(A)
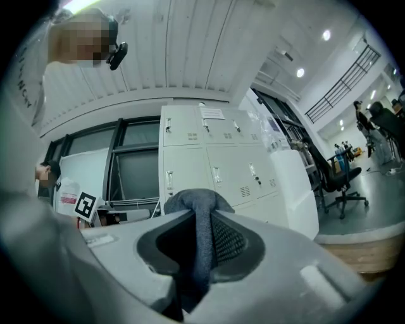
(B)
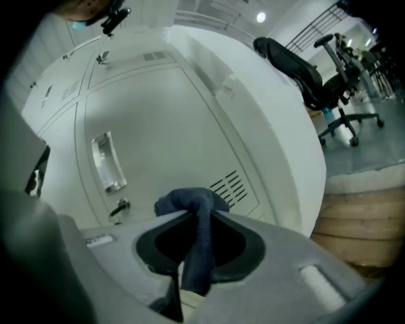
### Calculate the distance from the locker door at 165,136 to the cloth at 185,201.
11.5 centimetres

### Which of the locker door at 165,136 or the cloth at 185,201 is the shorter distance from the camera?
The cloth

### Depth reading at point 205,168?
17.2 centimetres

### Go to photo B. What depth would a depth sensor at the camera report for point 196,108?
19.0 centimetres

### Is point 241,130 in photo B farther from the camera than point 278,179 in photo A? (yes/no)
No

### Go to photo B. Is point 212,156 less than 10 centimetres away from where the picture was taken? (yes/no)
No

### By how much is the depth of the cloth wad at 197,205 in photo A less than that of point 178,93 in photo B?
8.4 centimetres

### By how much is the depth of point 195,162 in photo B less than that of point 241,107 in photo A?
164.5 centimetres

